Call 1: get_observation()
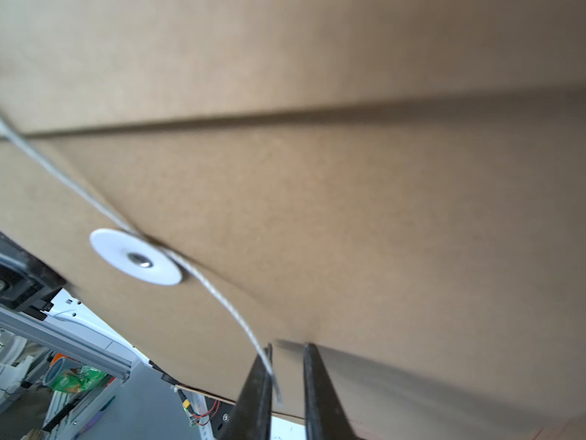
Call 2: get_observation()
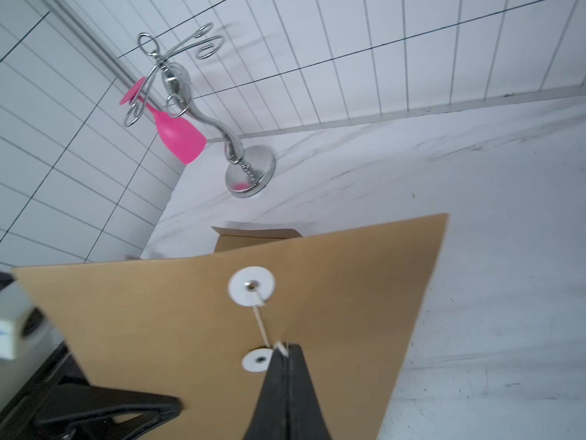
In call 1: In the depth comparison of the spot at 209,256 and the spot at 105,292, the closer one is the spot at 209,256.
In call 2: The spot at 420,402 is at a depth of 32.4 cm.
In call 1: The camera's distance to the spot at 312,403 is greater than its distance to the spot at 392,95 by 3.3 cm.
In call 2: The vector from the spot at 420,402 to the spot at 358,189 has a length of 33.6 cm.
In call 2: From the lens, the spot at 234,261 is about 11.9 cm away.
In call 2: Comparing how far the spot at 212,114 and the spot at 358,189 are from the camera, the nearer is the spot at 358,189.
